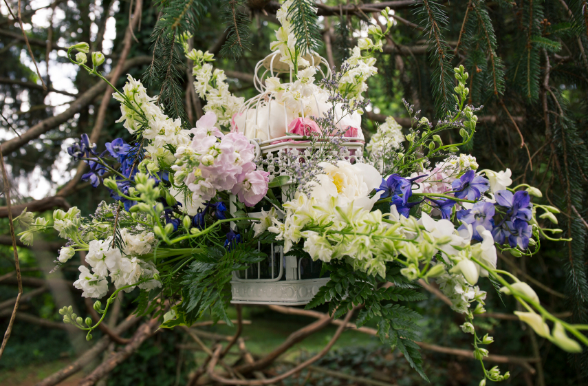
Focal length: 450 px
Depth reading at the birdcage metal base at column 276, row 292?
Around 69.1 cm
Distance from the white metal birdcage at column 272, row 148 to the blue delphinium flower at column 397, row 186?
Around 19.8 cm
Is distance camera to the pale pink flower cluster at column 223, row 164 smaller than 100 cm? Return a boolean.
True
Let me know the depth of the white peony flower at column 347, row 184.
Around 62.3 cm
